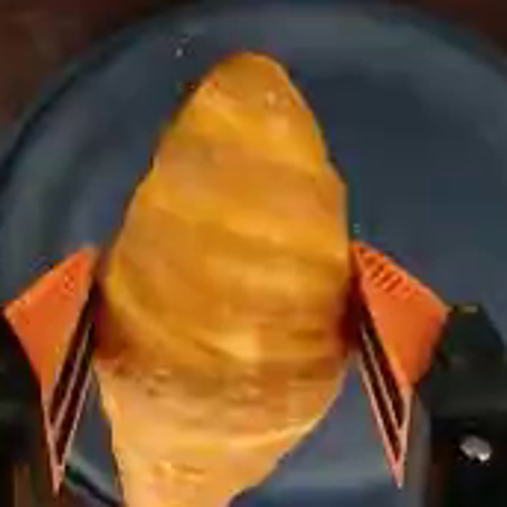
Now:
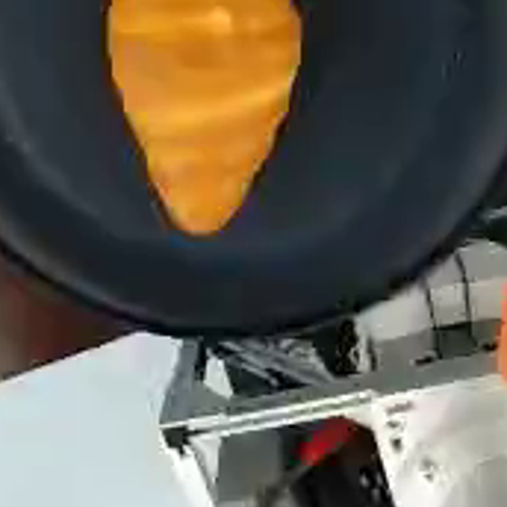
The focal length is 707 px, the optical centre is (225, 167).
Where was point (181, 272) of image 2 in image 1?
hidden
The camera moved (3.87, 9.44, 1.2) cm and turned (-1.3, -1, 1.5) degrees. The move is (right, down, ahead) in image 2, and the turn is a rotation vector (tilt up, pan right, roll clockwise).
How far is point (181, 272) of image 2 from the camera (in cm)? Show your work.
In image 1: hidden, so can't triangulate
Estimated depth ≈ 28.5 cm
